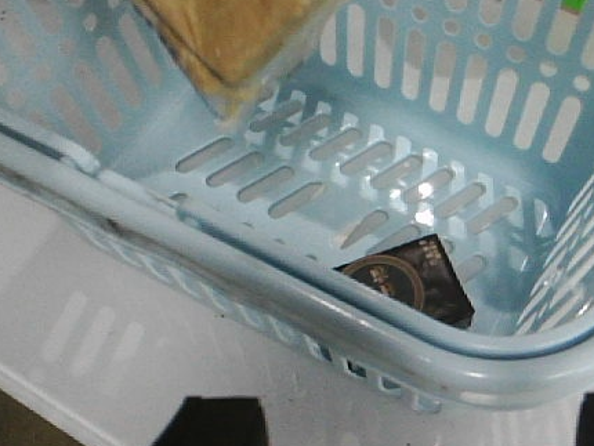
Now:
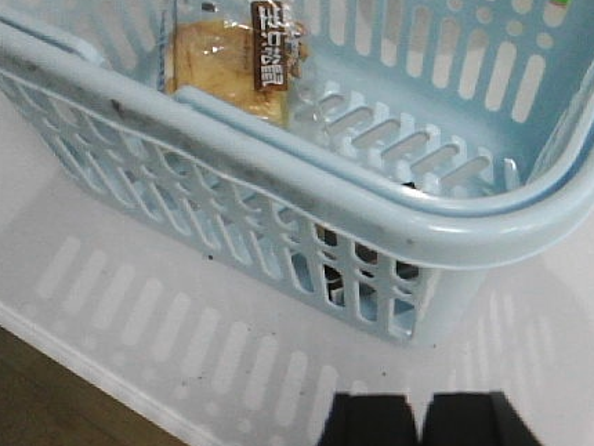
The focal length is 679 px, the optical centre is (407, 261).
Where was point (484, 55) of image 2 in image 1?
[514, 94]
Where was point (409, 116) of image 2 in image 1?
[432, 152]
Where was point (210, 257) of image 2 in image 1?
[222, 316]
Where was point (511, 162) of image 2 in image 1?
[542, 203]
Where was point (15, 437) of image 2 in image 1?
[35, 436]
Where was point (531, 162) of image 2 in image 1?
[563, 206]
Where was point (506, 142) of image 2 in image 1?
[536, 182]
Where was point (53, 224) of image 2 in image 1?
[57, 279]
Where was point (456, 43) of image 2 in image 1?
[484, 81]
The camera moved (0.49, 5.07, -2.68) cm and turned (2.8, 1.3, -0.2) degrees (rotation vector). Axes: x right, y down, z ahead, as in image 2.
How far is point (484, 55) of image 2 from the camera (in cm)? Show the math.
Match in image 1: (514, 94)
Lens distortion: small
With the camera's turn undone = (514, 94) rotated by (-2.8, -1.3, 0.2) degrees = (498, 130)
Parallax in y = 130 - 55 = 75 px
Pixels from centre = 130 - 261 = -131 px
Depth = (focal length * move down - pixels from centre * move ahead) / parallax = (679 * 5.07 - (-131) * (-2.68)) / 75 = (3442.53 - 351.08) / 75 = 3091.45 / 75 = 41.2 cm
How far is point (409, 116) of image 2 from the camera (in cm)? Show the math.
Match in image 1: (432, 152)
Lens distortion: small
With the camera's turn undone = (432, 152) rotated by (-2.8, -1.3, 0.2) degrees = (417, 186)
Parallax in y = 186 - 116 = 70 px
Pixels from centre = 186 - 261 = -75 px
Depth = (focal length * move down - pixels from centre * move ahead) / parallax = (679 * 5.07 - (-75) * (-2.68)) / 70 = (3442.53 - 201) / 70 = 3241.53 / 70 = 46.3 cm
